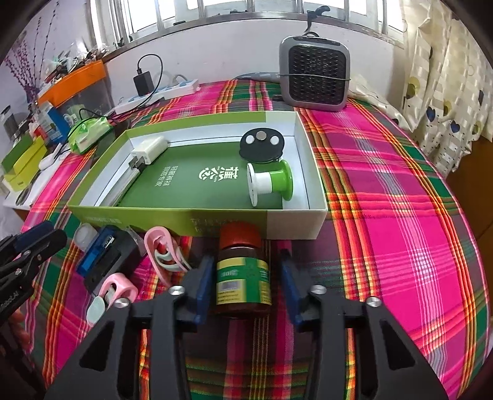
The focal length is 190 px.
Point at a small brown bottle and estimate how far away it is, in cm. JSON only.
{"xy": [243, 277], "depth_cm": 9.1}
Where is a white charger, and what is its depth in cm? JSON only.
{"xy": [149, 149], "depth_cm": 19.8}
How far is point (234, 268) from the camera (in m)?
0.095
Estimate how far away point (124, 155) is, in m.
0.225
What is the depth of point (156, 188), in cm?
18.1
